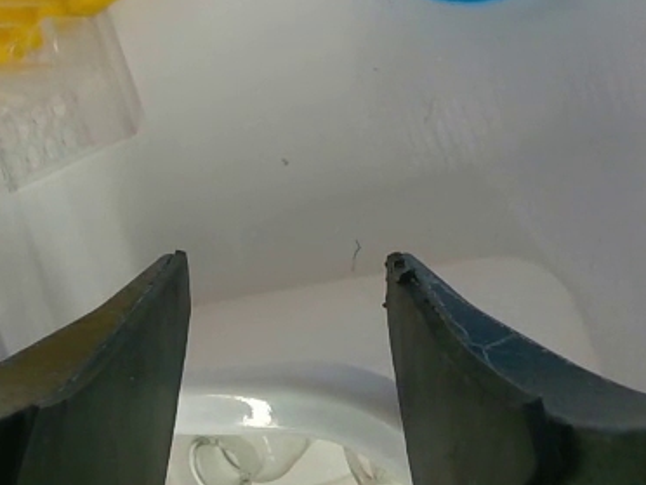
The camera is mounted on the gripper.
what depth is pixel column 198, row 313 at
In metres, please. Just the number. 0.401
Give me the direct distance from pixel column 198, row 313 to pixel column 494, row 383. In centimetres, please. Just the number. 33.5
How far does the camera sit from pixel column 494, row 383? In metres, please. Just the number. 0.081
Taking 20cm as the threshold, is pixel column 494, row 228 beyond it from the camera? Yes
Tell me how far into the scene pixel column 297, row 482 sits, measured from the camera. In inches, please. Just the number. 15.7
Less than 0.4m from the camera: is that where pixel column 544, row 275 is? Yes
